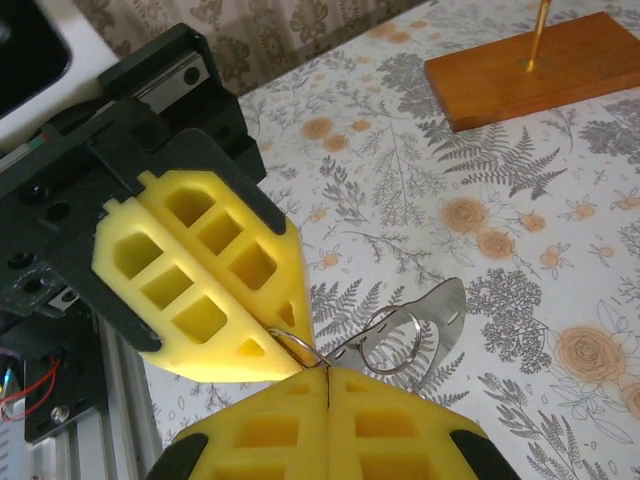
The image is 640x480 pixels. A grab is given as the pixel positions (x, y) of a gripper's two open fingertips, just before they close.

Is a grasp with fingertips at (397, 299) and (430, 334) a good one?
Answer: Yes

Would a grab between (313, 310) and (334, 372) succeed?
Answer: No

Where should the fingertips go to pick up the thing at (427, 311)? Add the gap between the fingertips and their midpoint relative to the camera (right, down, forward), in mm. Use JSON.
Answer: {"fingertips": [[398, 292], [430, 342]], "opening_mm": 41, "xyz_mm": [60, 51, 258]}

